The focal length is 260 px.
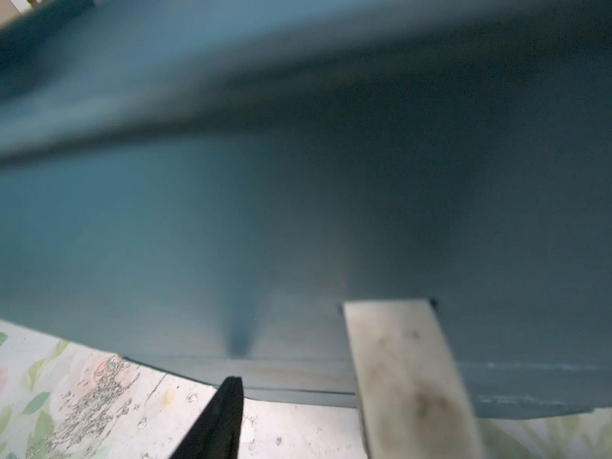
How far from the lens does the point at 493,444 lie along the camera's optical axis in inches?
6.66

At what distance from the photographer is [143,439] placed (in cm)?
20.6

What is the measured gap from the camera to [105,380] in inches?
9.49

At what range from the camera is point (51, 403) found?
23.8 centimetres

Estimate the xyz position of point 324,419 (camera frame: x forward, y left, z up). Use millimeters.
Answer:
(192, -13, -134)

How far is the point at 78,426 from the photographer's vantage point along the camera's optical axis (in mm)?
221

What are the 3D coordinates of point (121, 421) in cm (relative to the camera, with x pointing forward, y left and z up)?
(21.8, 16.5, -16.0)

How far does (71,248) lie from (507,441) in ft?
0.806

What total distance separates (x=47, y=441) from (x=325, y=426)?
256 millimetres

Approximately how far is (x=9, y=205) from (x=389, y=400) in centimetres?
5.9

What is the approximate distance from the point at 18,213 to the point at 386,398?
5.8cm

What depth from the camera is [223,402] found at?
75 millimetres

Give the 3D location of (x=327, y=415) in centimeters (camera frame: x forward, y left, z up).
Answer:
(19.3, -1.6, -13.1)

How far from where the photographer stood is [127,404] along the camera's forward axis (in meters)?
0.225

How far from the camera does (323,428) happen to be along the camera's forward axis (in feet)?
0.621

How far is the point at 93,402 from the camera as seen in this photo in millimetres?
232
